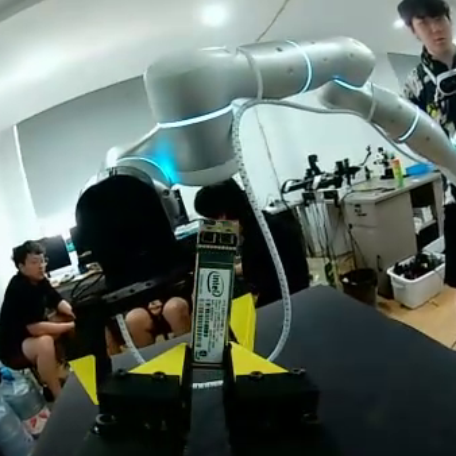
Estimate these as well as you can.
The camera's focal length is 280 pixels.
**Question:** How far is the slim green-and-silver optical module from me, looking through this camera in inches?
**Answer:** 4 inches

